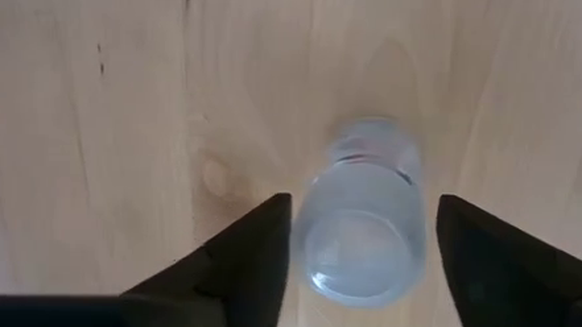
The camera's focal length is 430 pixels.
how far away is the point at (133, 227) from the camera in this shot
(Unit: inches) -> The point at (133, 227) sits about 7.6 in away.
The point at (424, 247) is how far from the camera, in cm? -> Somewhere near 10.4 cm.
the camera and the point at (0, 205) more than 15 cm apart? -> Yes.
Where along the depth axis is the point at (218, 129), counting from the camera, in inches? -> Close to 6.5 in.
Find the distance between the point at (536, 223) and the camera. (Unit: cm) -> 14.9 cm from the camera.
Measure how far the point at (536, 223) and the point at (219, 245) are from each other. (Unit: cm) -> Just about 12.4 cm.
